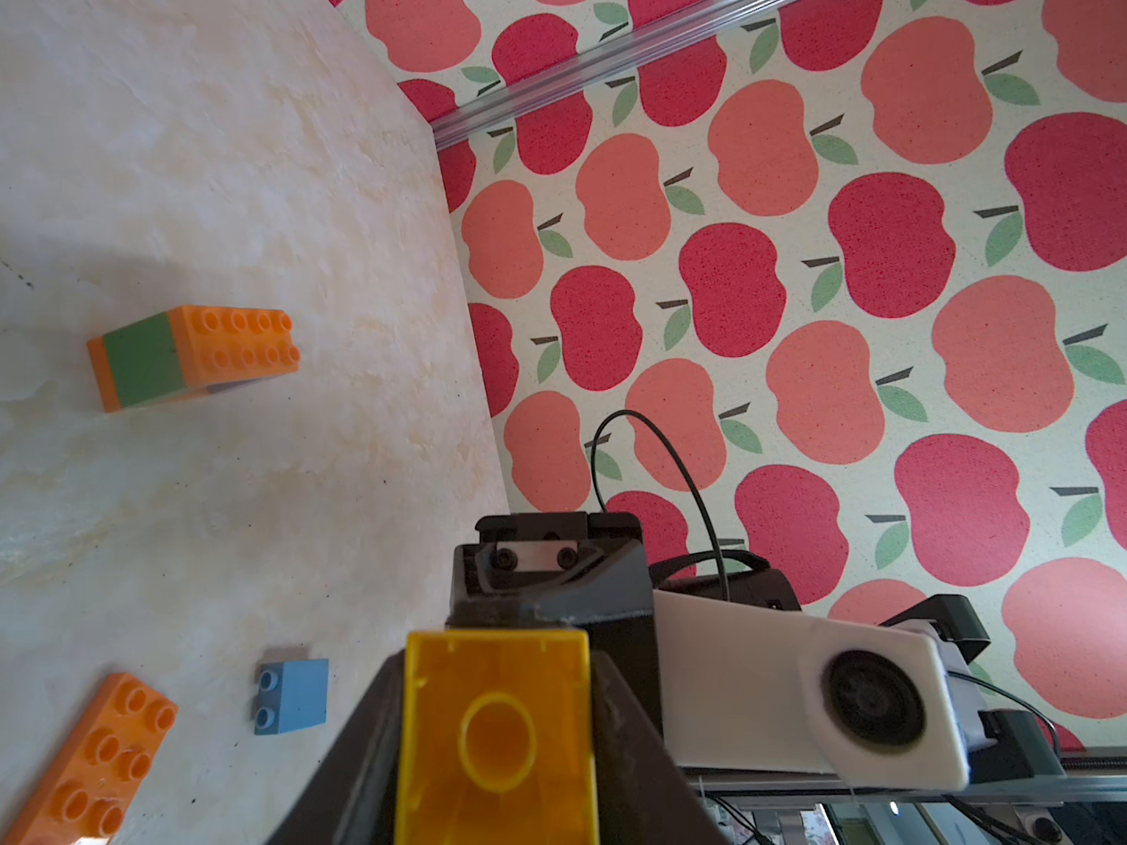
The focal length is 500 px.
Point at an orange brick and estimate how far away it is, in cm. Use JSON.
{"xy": [82, 797], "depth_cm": 17.7}
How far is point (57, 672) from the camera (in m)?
0.188
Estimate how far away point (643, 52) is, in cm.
75.6
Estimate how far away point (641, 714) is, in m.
0.075
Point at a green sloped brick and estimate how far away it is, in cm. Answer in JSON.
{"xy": [141, 352], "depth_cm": 21.5}
